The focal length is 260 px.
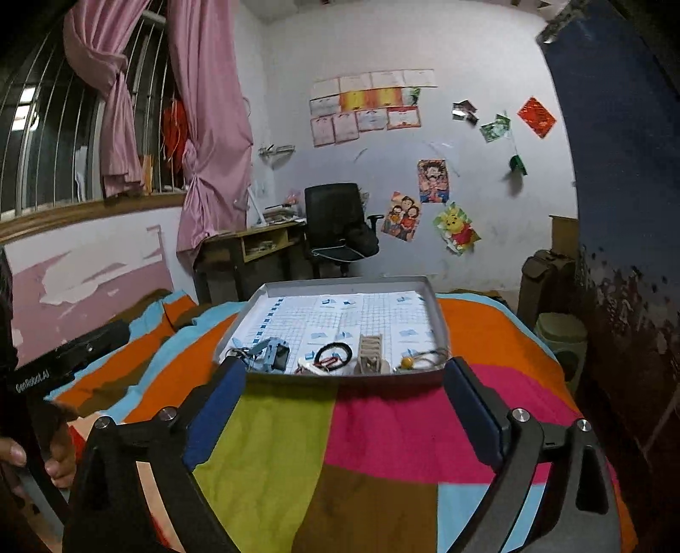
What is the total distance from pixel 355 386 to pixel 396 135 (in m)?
2.09

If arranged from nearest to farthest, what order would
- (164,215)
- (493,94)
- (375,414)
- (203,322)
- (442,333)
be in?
(375,414) → (442,333) → (203,322) → (164,215) → (493,94)

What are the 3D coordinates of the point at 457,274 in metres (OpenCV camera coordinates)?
(0.973, -0.112, 2.058)

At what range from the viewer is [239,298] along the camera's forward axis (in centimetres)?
123.3

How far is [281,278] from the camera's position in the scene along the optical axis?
234.0 centimetres

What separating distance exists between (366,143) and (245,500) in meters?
2.25

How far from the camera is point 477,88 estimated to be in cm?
151.4

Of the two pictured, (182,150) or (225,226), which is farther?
(225,226)

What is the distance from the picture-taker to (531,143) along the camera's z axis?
5.027 feet

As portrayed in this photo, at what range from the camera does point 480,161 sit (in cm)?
172.9

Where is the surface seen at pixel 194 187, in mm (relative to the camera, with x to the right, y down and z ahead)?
(-857, -575, 1256)

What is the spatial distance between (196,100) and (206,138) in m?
0.29

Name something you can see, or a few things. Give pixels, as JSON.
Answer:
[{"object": "barred window", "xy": [47, 127]}]

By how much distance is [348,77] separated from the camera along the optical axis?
175.2 centimetres

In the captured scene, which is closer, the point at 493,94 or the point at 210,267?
the point at 210,267

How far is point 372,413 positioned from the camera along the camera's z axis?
296 mm

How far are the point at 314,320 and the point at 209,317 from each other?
450mm

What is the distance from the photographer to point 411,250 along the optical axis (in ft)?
6.91
